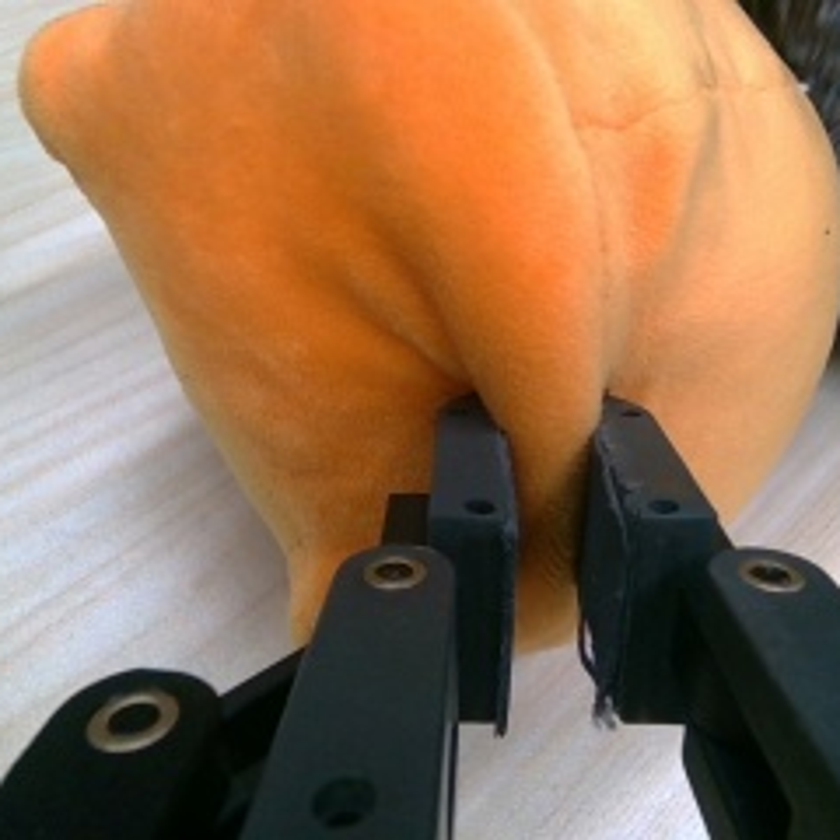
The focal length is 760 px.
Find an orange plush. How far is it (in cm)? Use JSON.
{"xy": [432, 225], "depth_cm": 8.5}
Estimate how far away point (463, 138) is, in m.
0.081
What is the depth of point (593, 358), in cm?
9.1
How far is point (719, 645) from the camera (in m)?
0.067
